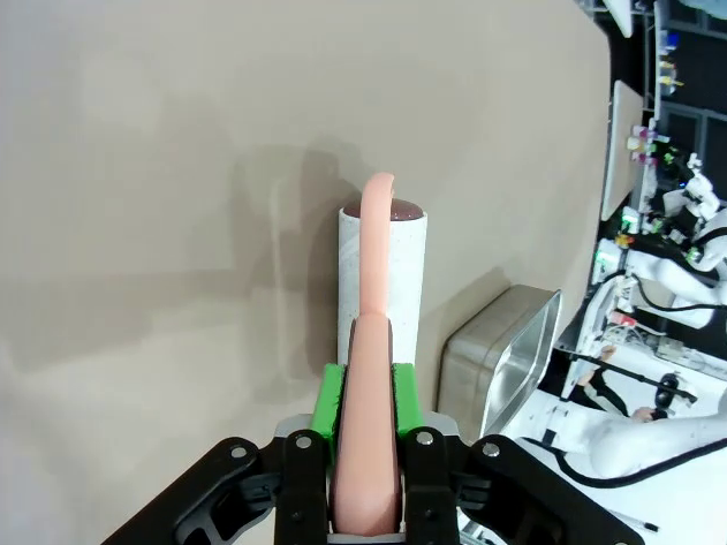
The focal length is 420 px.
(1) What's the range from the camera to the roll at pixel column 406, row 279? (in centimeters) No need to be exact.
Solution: 20 cm
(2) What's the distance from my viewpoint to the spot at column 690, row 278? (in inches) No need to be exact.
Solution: 56 in
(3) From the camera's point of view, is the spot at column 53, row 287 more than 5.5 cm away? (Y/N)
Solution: Y
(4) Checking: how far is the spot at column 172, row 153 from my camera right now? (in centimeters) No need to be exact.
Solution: 14 cm
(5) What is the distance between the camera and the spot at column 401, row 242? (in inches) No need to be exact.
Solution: 7 in
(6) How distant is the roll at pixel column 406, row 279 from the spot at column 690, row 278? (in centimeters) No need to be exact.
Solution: 186 cm
